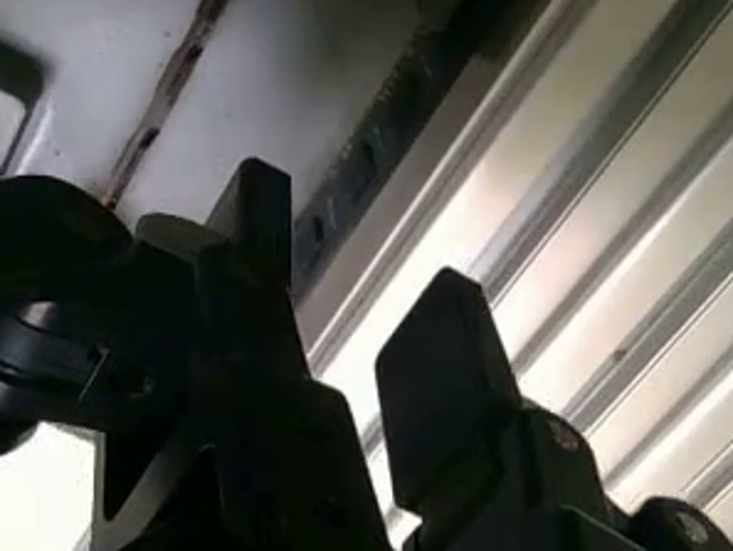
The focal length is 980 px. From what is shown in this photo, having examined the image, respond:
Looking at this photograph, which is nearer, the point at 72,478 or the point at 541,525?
the point at 541,525

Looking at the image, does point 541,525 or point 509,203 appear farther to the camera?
point 509,203

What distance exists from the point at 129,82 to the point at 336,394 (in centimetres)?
10.1

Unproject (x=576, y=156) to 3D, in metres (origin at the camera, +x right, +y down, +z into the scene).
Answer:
(0.041, -0.023, 0.197)

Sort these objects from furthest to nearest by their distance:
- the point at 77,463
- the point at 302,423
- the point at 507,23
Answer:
1. the point at 77,463
2. the point at 507,23
3. the point at 302,423

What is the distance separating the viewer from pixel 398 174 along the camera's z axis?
0.604ft

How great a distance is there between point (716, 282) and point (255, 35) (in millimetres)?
111

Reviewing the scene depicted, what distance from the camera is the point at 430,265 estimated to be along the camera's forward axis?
207 millimetres

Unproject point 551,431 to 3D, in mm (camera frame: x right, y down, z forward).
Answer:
(22, 19, 119)

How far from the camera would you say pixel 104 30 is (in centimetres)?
17.1

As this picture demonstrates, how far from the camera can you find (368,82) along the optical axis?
0.583ft

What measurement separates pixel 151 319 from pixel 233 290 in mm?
12

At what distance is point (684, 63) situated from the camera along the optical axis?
18.8 centimetres

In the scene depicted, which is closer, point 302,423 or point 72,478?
point 302,423

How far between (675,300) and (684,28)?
0.193 feet

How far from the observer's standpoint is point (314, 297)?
20.4cm

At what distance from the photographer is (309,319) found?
0.672 feet

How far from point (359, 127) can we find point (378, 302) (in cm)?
4.5

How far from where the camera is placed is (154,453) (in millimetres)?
109

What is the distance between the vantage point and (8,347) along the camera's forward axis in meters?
0.096

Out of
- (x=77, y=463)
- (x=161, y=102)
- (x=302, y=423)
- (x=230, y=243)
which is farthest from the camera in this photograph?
(x=77, y=463)

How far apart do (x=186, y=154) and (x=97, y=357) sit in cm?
8.7

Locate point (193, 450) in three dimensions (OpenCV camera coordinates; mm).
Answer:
(-17, 17, 94)
